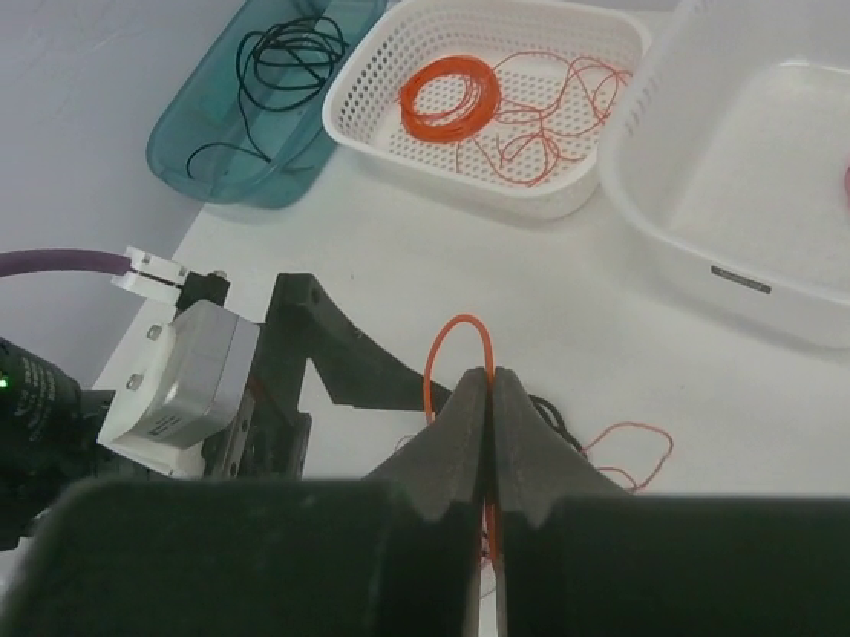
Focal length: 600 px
- distance from camera to the perforated basket at (434, 25): 74.8cm.
- the neat orange coil at (447, 126) to the perforated basket at (434, 25) straight line: 14.1cm.
- the neat orange coil at (447, 126) width estimate: 12.9cm.
